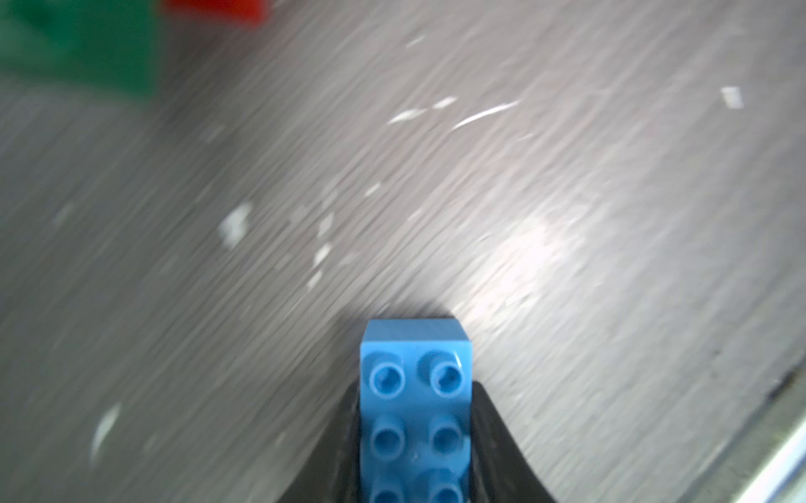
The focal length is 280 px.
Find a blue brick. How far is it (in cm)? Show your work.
Position in the image: (415, 353)
Edge pixels: (360, 410), (469, 410)
Apparent size = 469 - 360 = 109 px
Physical size ≈ 3.0 cm
Distance from the camera = focal length * physical size / apparent size = 280 * 3.0 / 109 = 7.7 cm
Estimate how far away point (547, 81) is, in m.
0.099
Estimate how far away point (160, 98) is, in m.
0.085
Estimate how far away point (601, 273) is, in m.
0.105
